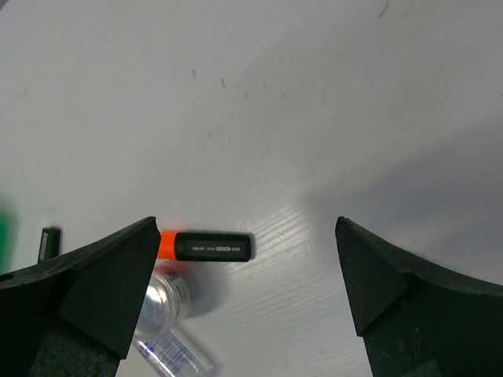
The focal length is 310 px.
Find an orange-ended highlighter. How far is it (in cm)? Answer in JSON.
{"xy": [196, 247], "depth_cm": 28.1}
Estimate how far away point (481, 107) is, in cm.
21.1
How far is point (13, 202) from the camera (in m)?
0.419
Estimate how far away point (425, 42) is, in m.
0.226
